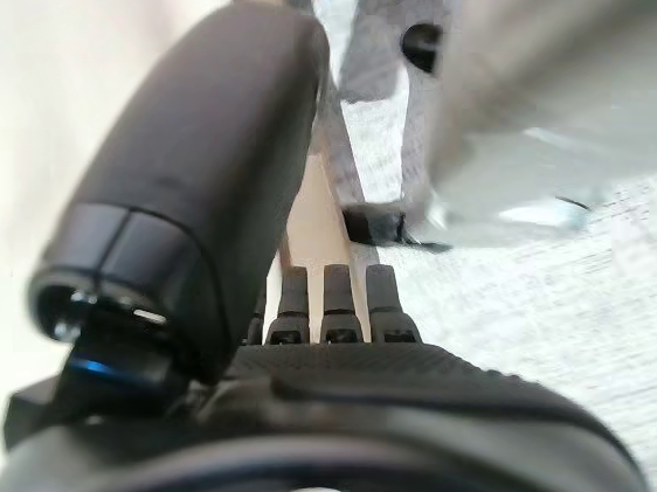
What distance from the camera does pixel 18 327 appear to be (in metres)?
0.240

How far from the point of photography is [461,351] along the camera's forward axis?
59.1 cm

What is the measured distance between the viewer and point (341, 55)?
2.159 ft

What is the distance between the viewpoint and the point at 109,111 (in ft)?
0.909

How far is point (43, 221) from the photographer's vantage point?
0.247 metres

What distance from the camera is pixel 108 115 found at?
10.88 inches

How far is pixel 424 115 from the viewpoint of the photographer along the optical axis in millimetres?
623

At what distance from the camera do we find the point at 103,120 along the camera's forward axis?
27.4 centimetres

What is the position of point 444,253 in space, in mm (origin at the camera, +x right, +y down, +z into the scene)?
(185, 11, 599)

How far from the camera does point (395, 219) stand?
0.584m
